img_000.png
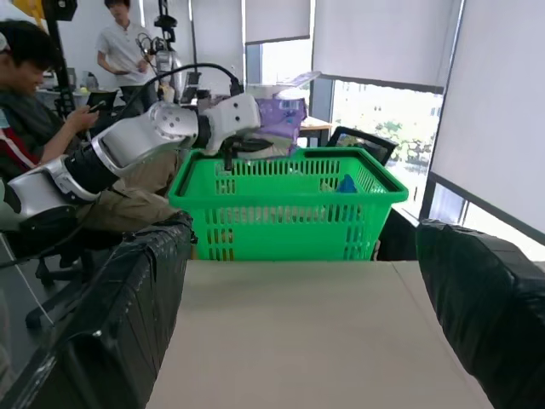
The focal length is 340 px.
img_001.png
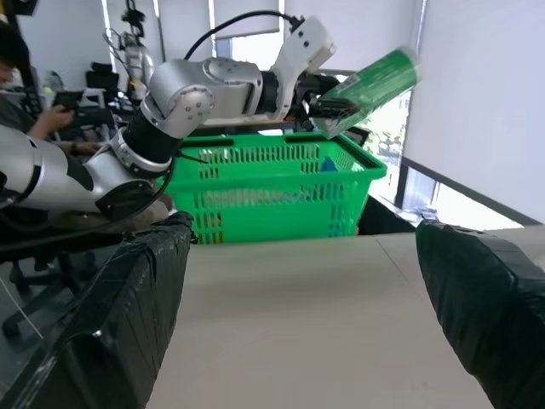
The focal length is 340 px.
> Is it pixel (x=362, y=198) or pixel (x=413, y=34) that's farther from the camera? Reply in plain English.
Probably pixel (x=413, y=34).
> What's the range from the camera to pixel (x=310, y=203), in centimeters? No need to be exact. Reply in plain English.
61 centimeters from the camera.
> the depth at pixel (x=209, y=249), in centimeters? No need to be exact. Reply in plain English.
Around 59 centimeters.
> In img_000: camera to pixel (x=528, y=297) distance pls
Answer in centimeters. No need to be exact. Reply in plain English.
Depth: 6 centimeters.
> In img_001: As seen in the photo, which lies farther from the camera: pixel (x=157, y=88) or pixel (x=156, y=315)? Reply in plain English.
Pixel (x=157, y=88) sits farther back.
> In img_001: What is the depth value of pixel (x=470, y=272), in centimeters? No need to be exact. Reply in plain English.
Approximately 7 centimeters.
